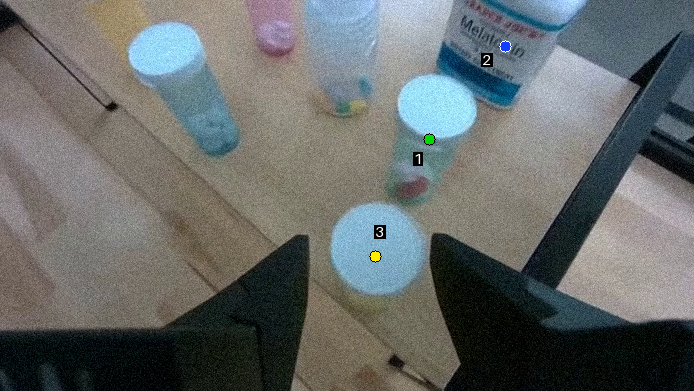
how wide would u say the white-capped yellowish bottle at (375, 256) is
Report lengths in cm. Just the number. 2.7
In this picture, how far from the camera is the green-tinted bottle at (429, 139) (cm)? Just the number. 11.4
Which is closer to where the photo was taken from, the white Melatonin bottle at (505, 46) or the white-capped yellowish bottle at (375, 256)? white-capped yellowish bottle
